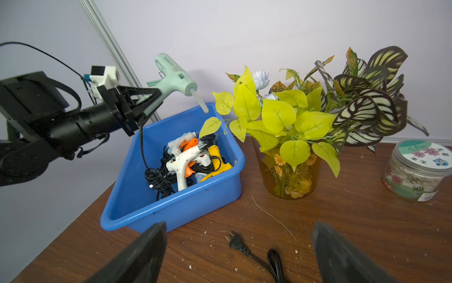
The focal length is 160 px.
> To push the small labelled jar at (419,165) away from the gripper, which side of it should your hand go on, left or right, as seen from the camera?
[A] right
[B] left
B
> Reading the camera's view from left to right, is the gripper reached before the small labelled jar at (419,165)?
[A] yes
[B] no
A
